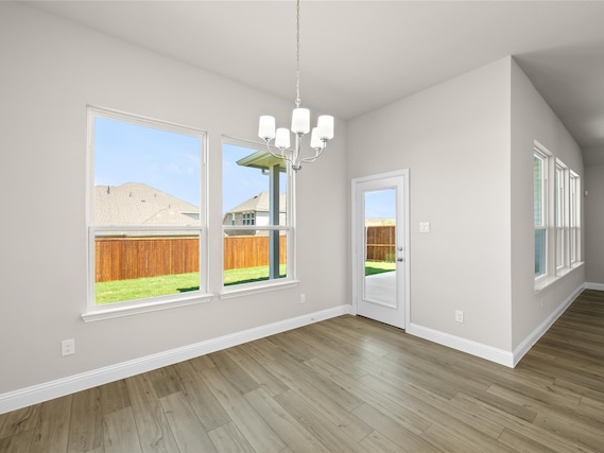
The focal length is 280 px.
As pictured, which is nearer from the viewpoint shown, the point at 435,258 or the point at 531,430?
the point at 531,430

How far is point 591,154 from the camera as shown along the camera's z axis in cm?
586

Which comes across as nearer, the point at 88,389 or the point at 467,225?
the point at 88,389

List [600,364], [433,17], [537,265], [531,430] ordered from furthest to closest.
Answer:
1. [537,265]
2. [600,364]
3. [433,17]
4. [531,430]

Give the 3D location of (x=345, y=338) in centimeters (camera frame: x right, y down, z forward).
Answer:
(53, 136, 339)

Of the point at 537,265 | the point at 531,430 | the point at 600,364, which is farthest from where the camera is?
the point at 537,265

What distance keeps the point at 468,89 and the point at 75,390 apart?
4.68m

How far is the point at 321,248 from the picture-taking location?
4.10m

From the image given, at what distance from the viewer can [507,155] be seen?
2738 millimetres

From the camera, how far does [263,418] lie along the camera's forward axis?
6.52 feet

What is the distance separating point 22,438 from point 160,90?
289cm

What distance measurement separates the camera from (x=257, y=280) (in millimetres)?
3521

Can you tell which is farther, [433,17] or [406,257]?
[406,257]

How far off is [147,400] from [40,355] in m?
0.88

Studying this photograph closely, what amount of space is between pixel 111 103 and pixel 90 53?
41 centimetres

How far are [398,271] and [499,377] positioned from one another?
4.95 feet

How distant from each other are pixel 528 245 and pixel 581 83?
2072 millimetres

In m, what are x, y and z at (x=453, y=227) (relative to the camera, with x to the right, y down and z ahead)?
(1.71, 0.01, 3.16)

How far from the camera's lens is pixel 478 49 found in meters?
2.66

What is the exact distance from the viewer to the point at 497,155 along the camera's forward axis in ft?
9.22

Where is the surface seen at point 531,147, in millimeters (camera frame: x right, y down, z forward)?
(2600, -893, 3188)

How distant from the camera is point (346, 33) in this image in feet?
8.04

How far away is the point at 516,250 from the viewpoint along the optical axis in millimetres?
2811
